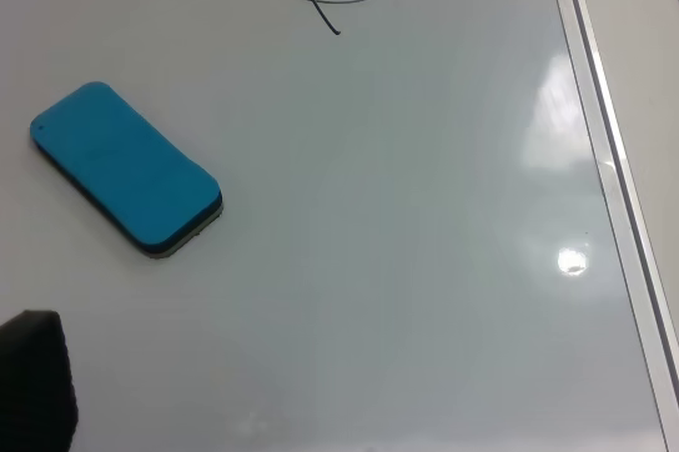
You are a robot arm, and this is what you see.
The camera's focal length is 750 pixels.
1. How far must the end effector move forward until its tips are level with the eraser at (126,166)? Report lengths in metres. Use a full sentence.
Along where the gripper points, the separation between its tips and the eraser at (126,166) is 0.273 m.
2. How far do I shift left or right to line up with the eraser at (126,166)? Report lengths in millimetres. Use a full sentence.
Centering the tool tip on the eraser at (126,166) calls for a sideways translation of 129 mm left.
